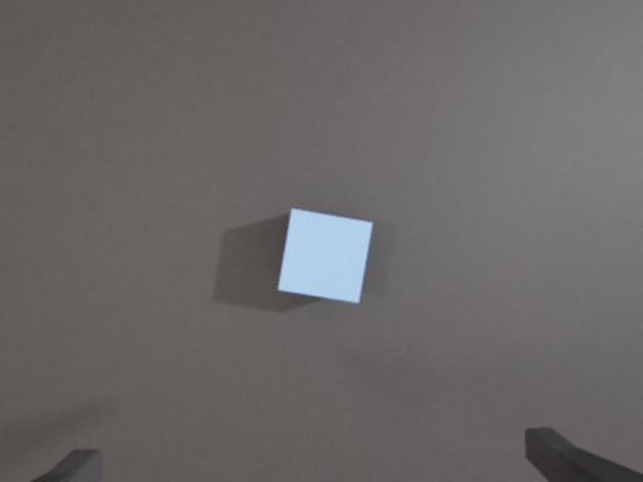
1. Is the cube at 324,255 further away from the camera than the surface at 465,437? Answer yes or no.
No
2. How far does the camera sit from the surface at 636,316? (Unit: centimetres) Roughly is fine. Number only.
28
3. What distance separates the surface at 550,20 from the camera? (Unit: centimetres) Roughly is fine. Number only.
27
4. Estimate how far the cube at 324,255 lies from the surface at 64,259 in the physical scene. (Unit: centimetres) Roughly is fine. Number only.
17
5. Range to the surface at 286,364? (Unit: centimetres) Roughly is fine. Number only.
27
